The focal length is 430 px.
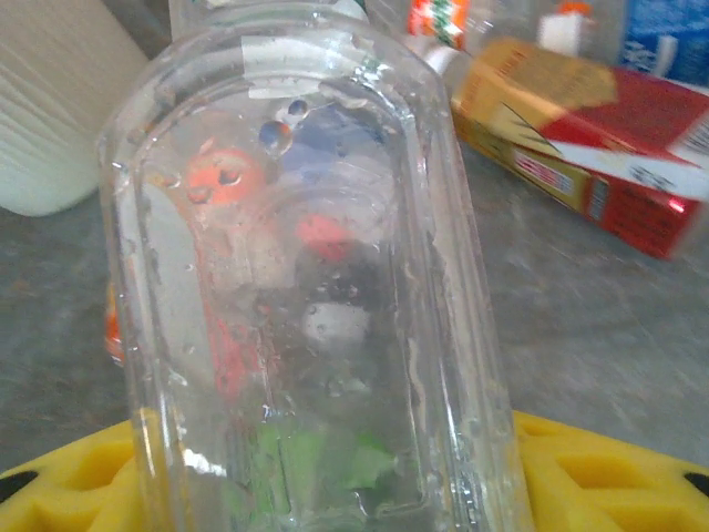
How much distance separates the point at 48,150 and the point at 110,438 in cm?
40.6

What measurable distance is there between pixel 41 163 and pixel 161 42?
0.22 m

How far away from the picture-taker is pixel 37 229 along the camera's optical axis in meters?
0.43

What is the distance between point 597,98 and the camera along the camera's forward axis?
7.94 inches

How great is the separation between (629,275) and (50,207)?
1.622 feet

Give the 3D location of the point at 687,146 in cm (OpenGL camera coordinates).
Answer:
(13.5, 4.7, -17.6)

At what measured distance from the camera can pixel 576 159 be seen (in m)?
0.20

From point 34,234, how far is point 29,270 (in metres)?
0.04

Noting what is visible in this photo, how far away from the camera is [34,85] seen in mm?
345

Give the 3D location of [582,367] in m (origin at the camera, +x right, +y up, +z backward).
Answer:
(0.111, -0.052, -0.214)

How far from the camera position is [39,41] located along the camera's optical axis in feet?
1.11

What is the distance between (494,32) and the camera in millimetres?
282

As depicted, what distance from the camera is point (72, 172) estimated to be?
40.2 centimetres

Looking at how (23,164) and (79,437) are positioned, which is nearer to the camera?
(79,437)

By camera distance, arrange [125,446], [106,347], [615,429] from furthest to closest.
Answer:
1. [106,347]
2. [615,429]
3. [125,446]

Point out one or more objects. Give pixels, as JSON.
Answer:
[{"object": "clear bottle", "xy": [321, 288]}]

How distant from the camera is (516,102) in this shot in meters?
0.22

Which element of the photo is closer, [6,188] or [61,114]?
[61,114]
